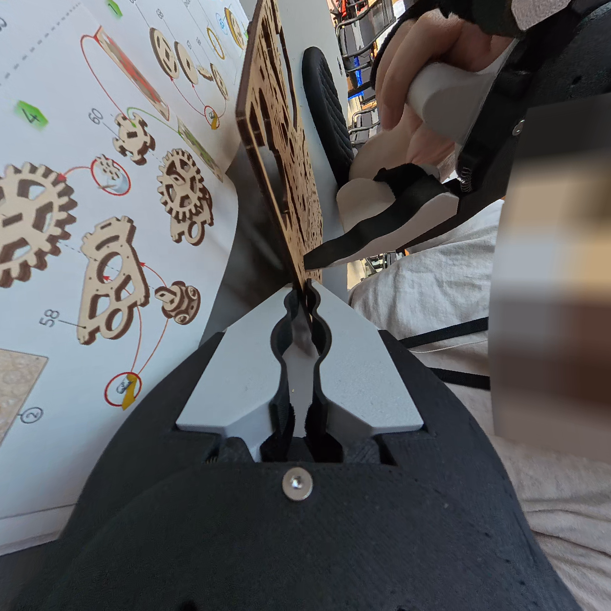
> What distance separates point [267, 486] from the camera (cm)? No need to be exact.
~5 centimetres
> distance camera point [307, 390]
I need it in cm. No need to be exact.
~21 centimetres
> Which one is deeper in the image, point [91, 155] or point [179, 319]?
point [179, 319]
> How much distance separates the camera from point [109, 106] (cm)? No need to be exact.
~7 centimetres
